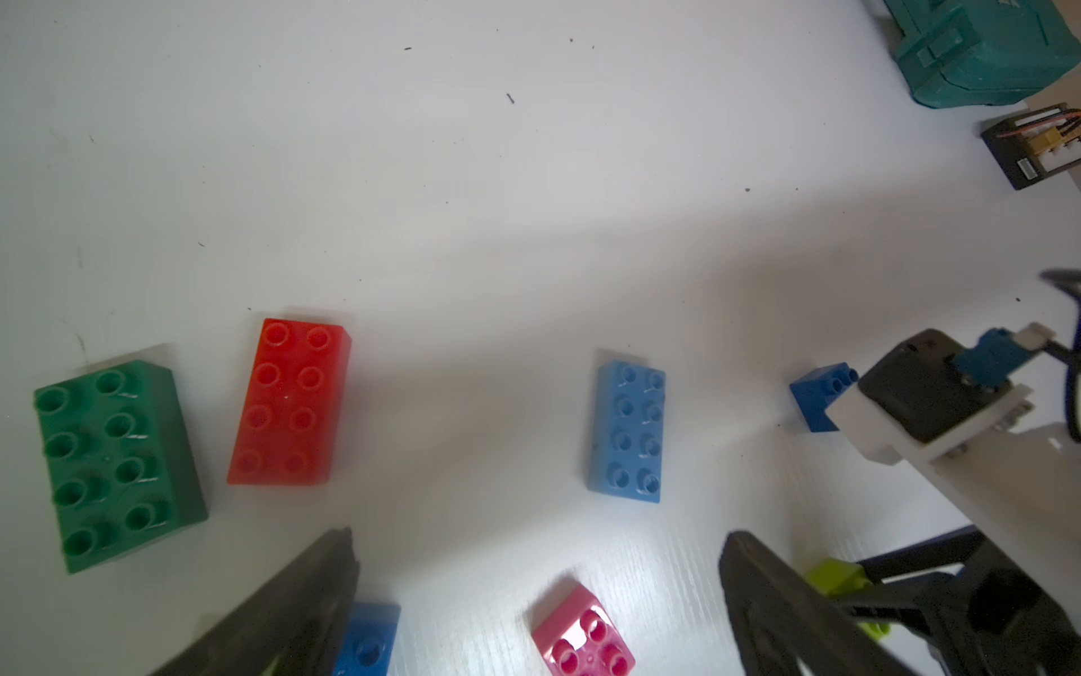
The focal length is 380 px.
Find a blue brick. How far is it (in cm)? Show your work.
Position in the image: (628, 421)
Edges: (594, 427), (662, 434)
Size in the image = √((662 - 594)² + (434 - 427)²) = 68 px
Actual size ≈ 3.5 cm
Distance from the camera = focal length · actual size / size in the image = 380 · 3.5 / 68 = 19.6 cm
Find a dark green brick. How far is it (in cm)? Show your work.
Position in the image: (118, 452)
Edges: (94, 372), (138, 547)
Size in the image = √((138 - 94)² + (547 - 372)²) = 180 px
Actual size ≈ 6.2 cm
Distance from the camera = focal length · actual size / size in the image = 380 · 6.2 / 180 = 13.1 cm
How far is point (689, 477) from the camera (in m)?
0.214
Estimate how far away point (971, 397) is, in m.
0.138
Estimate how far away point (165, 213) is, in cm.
18.0
